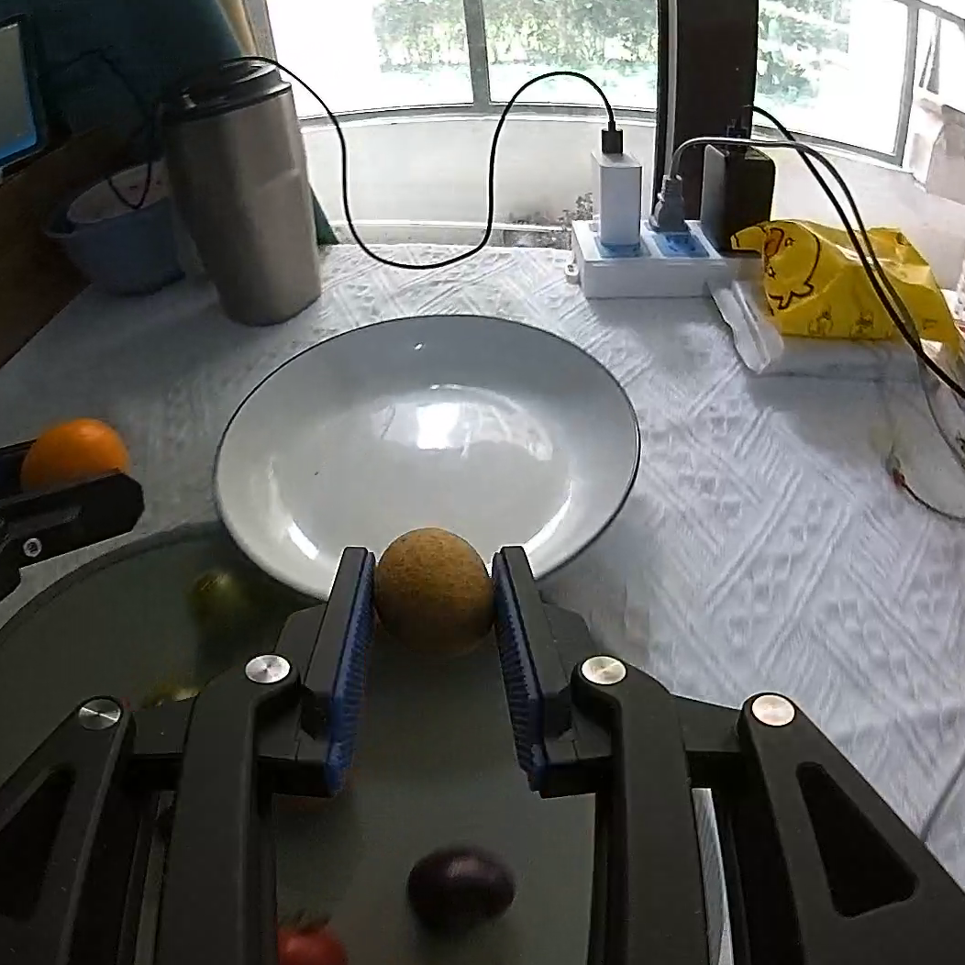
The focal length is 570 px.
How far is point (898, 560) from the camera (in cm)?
17.6
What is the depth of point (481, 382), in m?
0.28
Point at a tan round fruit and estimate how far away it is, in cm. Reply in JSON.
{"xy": [431, 582], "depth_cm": 10.6}
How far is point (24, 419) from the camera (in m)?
0.32
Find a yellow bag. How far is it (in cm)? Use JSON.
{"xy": [818, 293], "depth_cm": 23.7}
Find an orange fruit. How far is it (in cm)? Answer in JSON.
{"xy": [74, 449], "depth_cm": 13.7}
